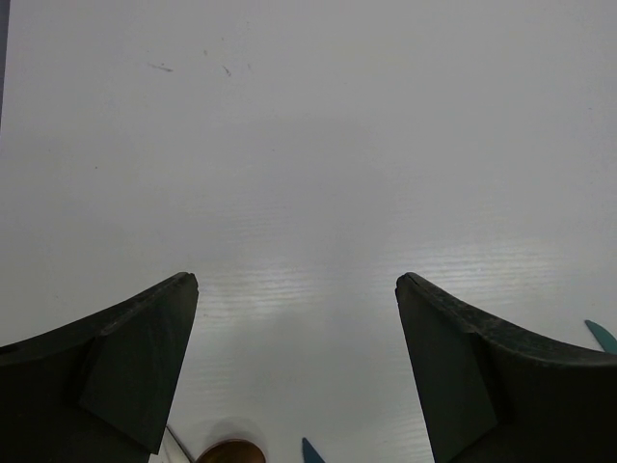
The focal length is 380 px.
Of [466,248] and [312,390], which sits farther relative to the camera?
[466,248]

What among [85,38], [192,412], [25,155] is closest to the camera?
[192,412]

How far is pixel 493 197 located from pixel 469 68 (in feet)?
0.406

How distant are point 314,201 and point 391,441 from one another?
0.189 metres

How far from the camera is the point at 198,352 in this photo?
27.4 cm

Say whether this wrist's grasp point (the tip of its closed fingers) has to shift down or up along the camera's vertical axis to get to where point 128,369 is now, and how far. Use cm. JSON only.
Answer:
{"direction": "down", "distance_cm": 1.8}

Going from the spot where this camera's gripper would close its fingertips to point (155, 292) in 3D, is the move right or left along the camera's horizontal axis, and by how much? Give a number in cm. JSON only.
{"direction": "left", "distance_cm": 4.3}

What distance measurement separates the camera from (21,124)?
297mm

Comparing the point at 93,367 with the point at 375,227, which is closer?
the point at 93,367

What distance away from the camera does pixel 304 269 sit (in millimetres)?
294

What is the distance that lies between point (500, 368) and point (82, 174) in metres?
0.319

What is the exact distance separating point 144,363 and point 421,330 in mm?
84

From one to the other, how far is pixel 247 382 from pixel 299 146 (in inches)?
7.45

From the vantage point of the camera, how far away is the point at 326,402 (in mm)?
275

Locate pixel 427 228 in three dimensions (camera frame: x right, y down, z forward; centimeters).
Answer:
(9.5, -0.7, 30.9)

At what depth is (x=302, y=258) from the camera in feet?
0.969

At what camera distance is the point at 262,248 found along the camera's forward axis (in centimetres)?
29.4

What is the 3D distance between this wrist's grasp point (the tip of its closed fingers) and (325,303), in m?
0.145

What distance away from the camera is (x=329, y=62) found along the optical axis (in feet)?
1.090

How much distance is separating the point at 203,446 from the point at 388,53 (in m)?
0.353

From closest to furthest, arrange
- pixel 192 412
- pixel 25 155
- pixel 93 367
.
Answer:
pixel 93 367 < pixel 192 412 < pixel 25 155

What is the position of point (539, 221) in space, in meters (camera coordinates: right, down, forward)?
(0.194, -0.013, 0.318)

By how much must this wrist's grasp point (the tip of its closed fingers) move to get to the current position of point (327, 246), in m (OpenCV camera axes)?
(0.019, -0.009, 0.149)

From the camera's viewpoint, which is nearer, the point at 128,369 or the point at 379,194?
the point at 128,369

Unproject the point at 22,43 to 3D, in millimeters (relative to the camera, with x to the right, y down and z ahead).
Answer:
(-240, -160, 310)

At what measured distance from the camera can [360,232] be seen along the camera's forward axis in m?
0.303

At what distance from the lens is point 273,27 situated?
33.4 cm
